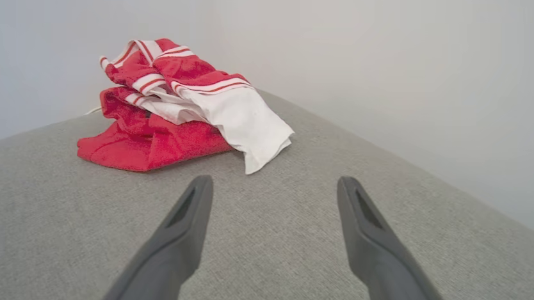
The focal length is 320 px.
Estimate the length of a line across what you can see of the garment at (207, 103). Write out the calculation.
Physical span ≈ 23.1 cm
Edges: (120, 54), (284, 147)
Span in the image = √((284 - 120)² + (147 - 54)²) = 189 px
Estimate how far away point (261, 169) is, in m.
0.329
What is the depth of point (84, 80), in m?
0.818
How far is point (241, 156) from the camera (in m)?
0.347
